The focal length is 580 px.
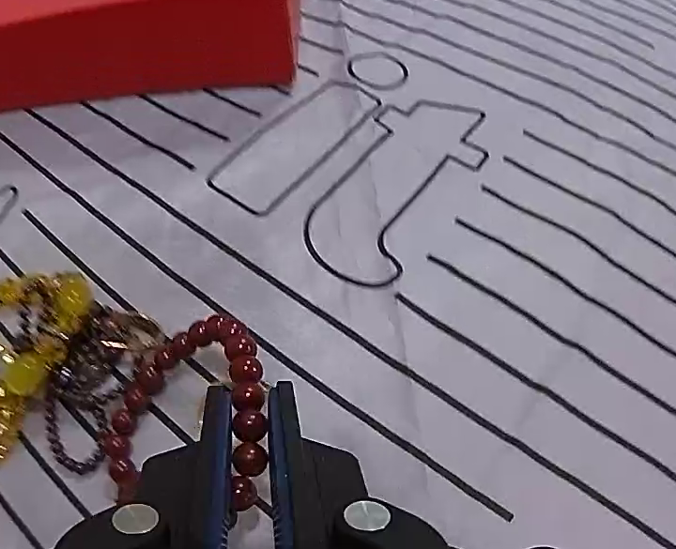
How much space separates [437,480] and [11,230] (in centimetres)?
18.0

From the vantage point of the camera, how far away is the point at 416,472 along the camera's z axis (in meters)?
0.152

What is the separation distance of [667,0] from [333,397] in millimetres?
319

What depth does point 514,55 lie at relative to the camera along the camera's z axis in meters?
0.251

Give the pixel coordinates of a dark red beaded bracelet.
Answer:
[197, 392]

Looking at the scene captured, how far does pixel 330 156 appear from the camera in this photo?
0.711 feet

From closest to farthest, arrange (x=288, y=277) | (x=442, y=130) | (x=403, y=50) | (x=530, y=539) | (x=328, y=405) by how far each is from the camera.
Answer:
(x=530, y=539), (x=328, y=405), (x=288, y=277), (x=442, y=130), (x=403, y=50)

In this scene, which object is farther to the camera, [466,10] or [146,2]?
[466,10]

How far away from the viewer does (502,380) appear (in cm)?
16.6

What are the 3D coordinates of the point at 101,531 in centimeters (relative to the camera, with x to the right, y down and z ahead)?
(-3.2, 3.7, 7.1)

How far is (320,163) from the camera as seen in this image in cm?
21.5

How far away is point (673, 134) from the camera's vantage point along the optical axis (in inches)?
8.70

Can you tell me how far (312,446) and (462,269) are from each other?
0.104 meters

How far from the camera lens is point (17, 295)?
0.598 ft

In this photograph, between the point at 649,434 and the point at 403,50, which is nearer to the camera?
the point at 649,434

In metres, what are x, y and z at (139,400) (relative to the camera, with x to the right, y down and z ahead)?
(-0.058, 0.038, 0.163)

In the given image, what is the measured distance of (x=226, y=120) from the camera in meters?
0.229

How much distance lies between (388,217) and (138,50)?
0.407ft
